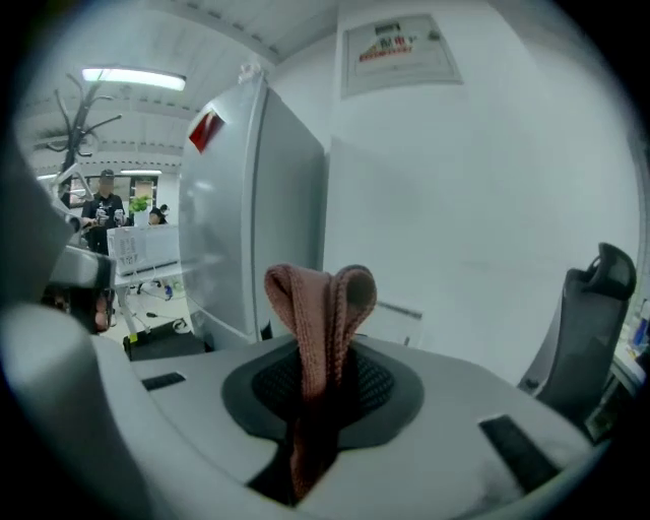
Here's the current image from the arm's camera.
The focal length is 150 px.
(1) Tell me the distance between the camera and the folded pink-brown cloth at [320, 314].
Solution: Somewhere near 8 centimetres.
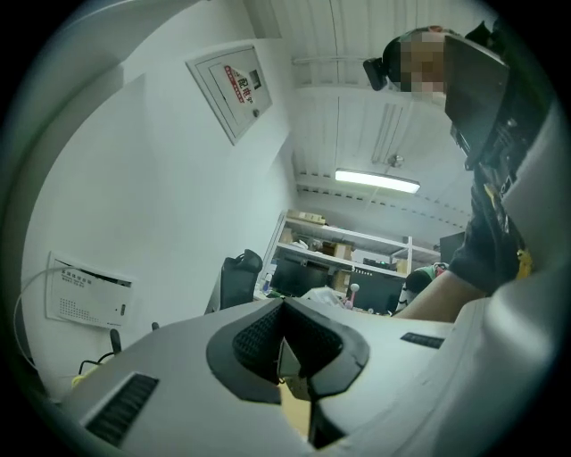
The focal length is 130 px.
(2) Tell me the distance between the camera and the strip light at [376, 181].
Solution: Somewhere near 153 centimetres.
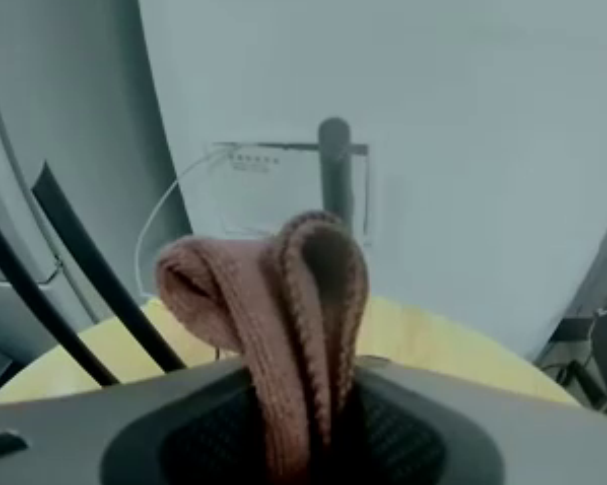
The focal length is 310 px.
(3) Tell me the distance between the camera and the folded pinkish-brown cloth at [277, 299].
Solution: Somewhere near 8 centimetres.
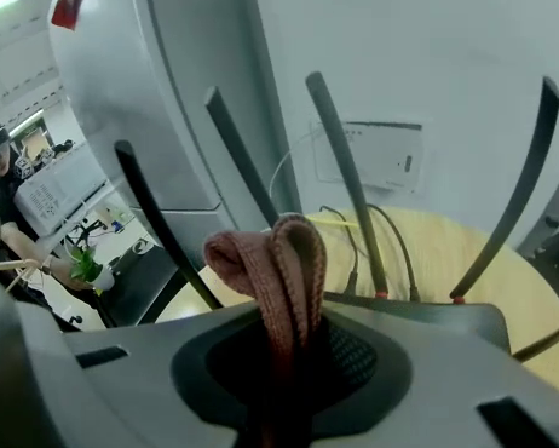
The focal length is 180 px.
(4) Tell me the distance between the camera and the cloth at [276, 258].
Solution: Somewhere near 9 centimetres.
